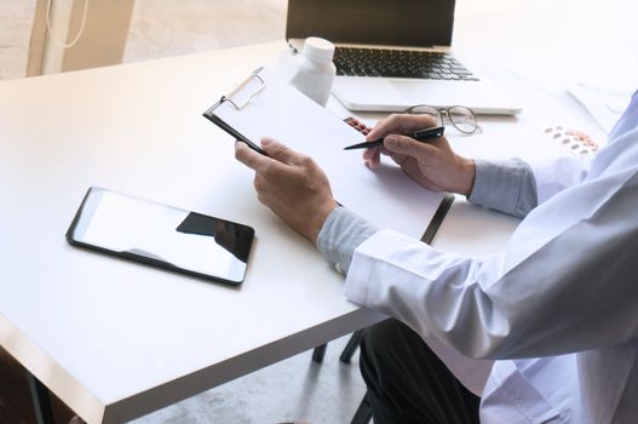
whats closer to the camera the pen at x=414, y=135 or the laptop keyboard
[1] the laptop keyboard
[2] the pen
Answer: 2
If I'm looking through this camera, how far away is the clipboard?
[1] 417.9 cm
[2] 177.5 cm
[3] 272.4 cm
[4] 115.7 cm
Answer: 4
